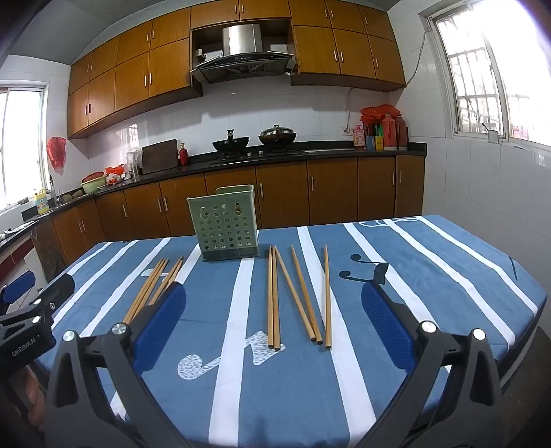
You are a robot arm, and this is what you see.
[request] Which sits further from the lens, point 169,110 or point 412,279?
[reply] point 169,110
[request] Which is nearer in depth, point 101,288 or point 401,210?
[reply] point 101,288
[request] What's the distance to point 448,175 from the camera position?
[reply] 126 centimeters
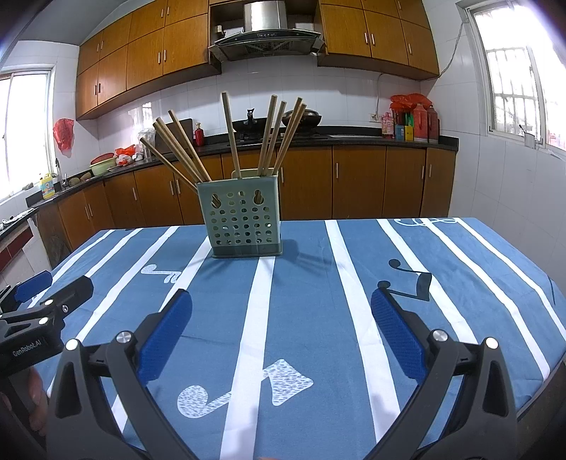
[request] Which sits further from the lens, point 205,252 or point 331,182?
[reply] point 331,182
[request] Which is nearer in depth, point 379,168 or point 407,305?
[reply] point 407,305
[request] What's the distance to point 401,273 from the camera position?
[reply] 31 centimeters
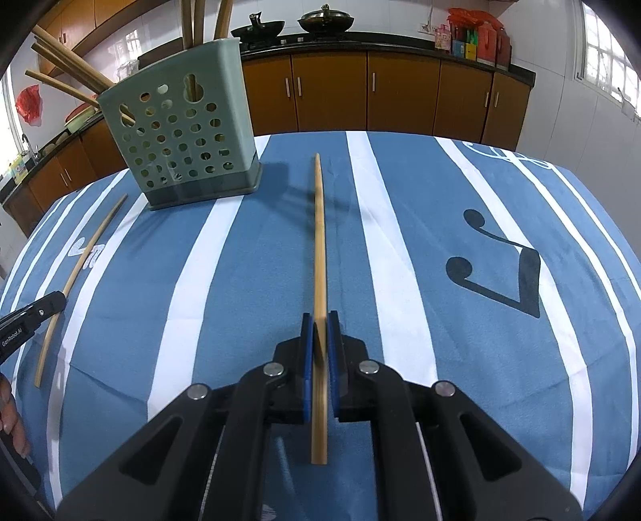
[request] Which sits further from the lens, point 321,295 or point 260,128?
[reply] point 260,128
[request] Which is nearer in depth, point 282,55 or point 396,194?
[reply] point 396,194
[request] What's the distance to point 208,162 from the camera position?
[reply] 19 centimeters
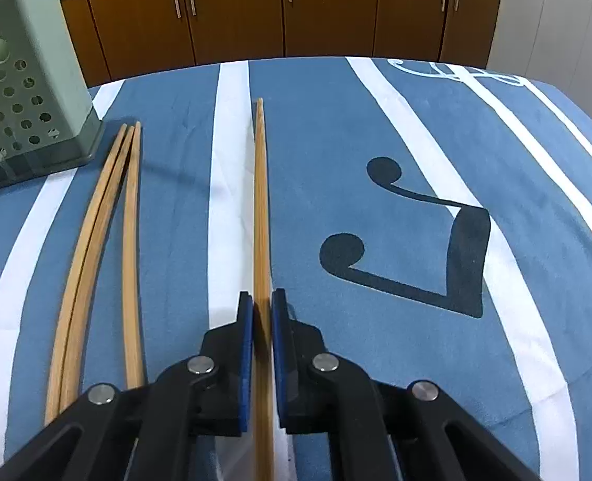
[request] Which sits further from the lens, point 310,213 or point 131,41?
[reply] point 131,41
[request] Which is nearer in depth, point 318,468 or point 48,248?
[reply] point 318,468
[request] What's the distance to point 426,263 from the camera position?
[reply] 15 centimeters
